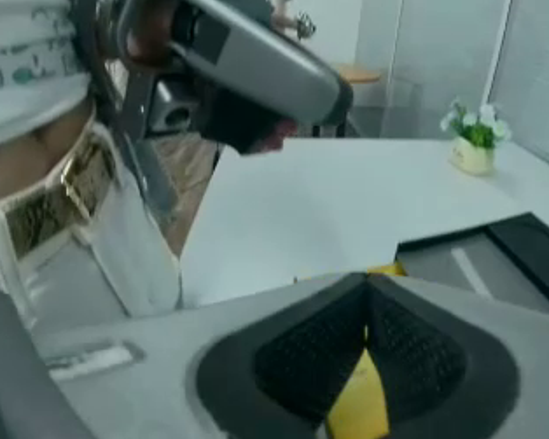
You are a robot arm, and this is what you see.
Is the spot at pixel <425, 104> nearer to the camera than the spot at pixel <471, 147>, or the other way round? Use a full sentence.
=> The nearer to the camera, of the spot at pixel <471, 147> and the spot at pixel <425, 104>, is the spot at pixel <471, 147>.
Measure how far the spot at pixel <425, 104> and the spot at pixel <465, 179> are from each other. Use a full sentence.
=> The spot at pixel <425, 104> and the spot at pixel <465, 179> sit about 1094mm from each other.
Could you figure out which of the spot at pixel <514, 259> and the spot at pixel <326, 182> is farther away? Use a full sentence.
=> Ranking the spot at pixel <514, 259> and the spot at pixel <326, 182> by depth, the farther comes out as the spot at pixel <326, 182>.
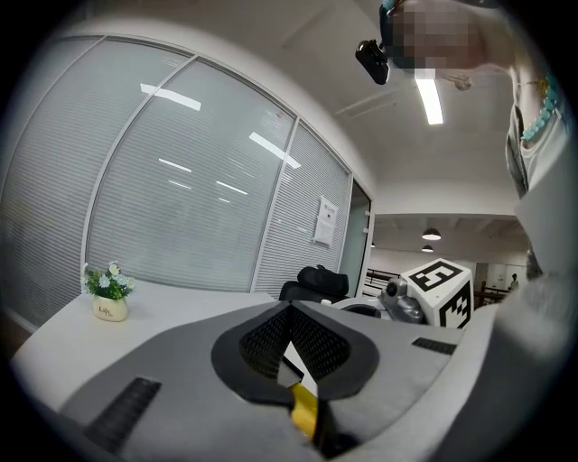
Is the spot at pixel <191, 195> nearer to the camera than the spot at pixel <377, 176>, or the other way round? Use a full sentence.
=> The nearer to the camera, of the spot at pixel <377, 176> and the spot at pixel <191, 195>, is the spot at pixel <191, 195>.
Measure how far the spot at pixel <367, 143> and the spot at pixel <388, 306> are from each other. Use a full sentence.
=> The spot at pixel <367, 143> and the spot at pixel <388, 306> sit about 3235mm from each other.
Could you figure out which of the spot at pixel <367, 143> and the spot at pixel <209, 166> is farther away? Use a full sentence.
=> Ranking the spot at pixel <367, 143> and the spot at pixel <209, 166> by depth, the farther comes out as the spot at pixel <367, 143>.
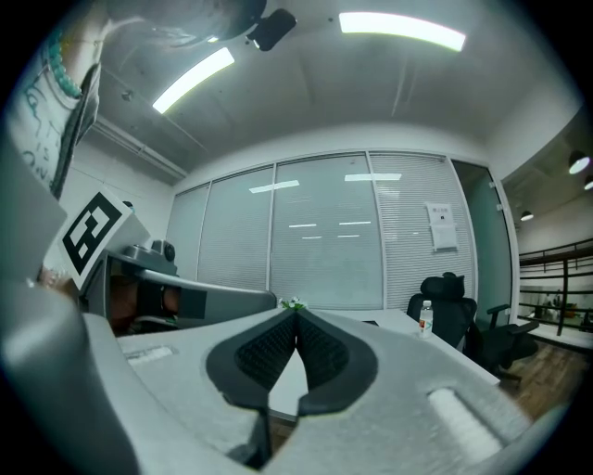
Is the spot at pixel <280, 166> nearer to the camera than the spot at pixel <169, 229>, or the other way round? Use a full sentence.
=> The nearer to the camera, of the spot at pixel <169, 229> and the spot at pixel <280, 166>, is the spot at pixel <280, 166>.
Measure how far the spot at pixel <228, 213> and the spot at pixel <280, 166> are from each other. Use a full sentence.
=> The spot at pixel <228, 213> and the spot at pixel <280, 166> sit about 931mm from each other.
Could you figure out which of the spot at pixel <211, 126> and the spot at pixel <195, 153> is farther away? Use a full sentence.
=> Ranking the spot at pixel <211, 126> and the spot at pixel <195, 153> by depth, the farther comes out as the spot at pixel <195, 153>.
